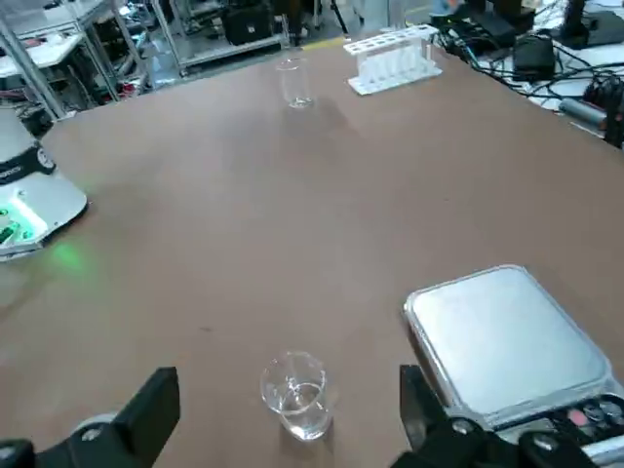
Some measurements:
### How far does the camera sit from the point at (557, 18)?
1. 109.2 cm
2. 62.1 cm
1. 109.2 cm

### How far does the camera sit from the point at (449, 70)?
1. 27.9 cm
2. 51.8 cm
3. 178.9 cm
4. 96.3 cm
4. 96.3 cm

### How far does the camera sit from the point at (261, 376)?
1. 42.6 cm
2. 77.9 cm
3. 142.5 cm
1. 42.6 cm

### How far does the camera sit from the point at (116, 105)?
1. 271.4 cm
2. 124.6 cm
2. 124.6 cm

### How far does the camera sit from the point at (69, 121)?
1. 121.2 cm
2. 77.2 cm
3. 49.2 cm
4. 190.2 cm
1. 121.2 cm

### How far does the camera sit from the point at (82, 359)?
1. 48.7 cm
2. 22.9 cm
1. 48.7 cm

